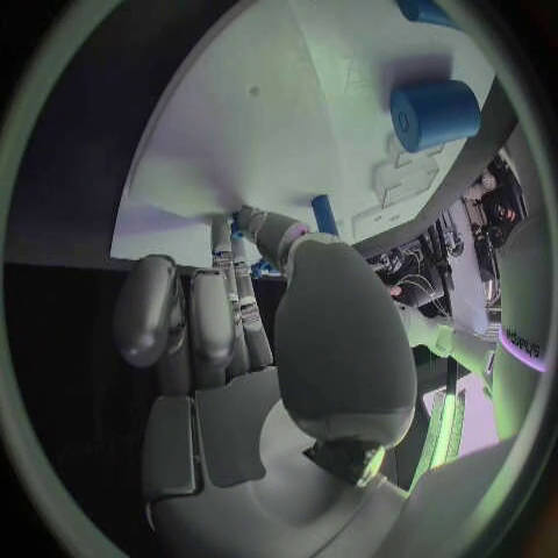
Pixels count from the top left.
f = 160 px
closer to viewer the surface at x=315, y=107 vs the surface at x=219, y=174 = the surface at x=315, y=107
depth reading for the surface at x=271, y=192 = 12.8 centimetres
range to the surface at x=302, y=165 = 10.8 centimetres
range to the surface at x=370, y=228 = 26.2 centimetres
depth to the surface at x=288, y=180 = 12.0 centimetres
the surface at x=337, y=188 to the surface at x=302, y=165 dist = 5.4 centimetres
the surface at x=337, y=188 distance from lens = 14.2 centimetres
direct distance the surface at x=315, y=107–the surface at x=370, y=228 = 25.0 centimetres
